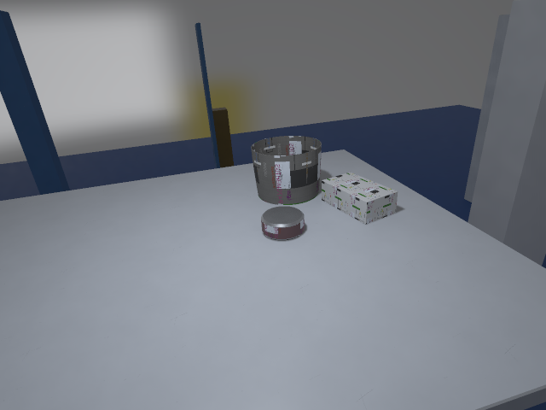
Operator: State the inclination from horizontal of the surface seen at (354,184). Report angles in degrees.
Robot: 0
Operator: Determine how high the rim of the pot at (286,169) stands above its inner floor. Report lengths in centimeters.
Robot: 11.7
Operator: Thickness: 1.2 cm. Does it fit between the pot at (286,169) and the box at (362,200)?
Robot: yep
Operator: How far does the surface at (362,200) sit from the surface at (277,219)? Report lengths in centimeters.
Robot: 17.2
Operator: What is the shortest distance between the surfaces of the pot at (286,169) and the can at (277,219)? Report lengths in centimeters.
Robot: 7.0
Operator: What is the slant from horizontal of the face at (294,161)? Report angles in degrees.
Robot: 88
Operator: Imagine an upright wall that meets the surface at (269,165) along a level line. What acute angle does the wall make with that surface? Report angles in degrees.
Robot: 2
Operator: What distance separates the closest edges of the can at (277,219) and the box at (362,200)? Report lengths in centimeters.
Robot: 10.2
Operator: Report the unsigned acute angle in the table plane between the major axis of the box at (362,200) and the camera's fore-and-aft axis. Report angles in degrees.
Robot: 28
